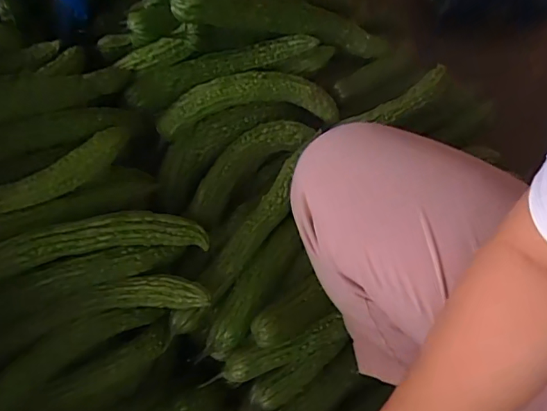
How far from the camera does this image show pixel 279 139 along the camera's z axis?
0.682m

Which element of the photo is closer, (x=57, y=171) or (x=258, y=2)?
(x=57, y=171)

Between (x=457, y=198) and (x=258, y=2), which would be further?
(x=258, y=2)

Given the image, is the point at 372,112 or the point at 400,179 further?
the point at 372,112

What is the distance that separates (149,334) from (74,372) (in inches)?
3.65

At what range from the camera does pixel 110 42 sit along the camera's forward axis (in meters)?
0.752

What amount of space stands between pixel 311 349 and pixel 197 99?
354 millimetres

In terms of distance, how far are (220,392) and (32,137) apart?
1.211 ft

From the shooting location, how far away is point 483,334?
311mm

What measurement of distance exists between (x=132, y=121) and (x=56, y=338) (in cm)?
28.7

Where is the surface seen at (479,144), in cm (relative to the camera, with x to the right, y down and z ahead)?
(31.3, -9.2, 77.9)

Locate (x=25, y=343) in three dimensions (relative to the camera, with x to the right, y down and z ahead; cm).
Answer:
(-27.8, 15.4, 56.5)

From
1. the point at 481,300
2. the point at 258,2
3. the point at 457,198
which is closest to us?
the point at 481,300

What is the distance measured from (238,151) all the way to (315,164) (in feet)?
0.696

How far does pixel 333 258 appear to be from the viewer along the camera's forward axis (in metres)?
0.450

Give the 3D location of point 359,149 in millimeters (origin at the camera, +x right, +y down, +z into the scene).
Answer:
(79, -51, 470)

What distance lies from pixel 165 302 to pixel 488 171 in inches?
14.59

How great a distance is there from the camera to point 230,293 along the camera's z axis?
600 millimetres

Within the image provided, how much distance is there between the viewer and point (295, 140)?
27.07 inches

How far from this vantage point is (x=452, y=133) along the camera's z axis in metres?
0.740

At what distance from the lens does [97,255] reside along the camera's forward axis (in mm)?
575

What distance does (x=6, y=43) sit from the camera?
0.732 m

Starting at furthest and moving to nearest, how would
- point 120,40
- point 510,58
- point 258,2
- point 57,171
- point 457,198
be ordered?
point 510,58, point 120,40, point 258,2, point 57,171, point 457,198
